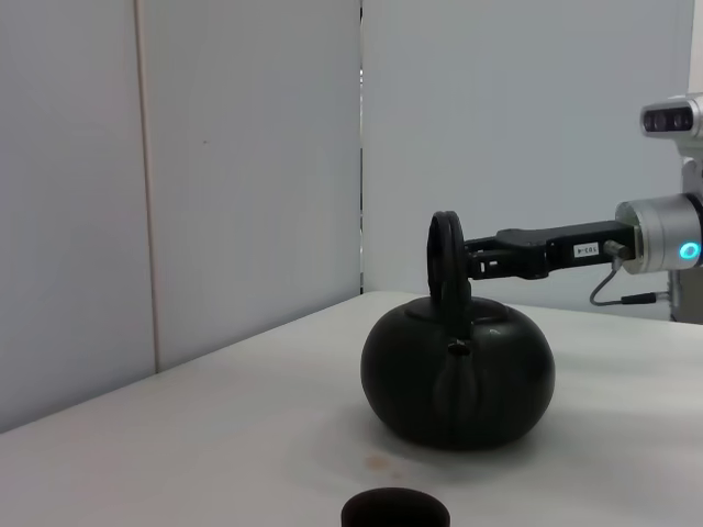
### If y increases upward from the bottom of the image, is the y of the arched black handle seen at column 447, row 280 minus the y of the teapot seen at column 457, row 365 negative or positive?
Positive.

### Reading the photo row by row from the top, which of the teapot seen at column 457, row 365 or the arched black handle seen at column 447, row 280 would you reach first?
The arched black handle.

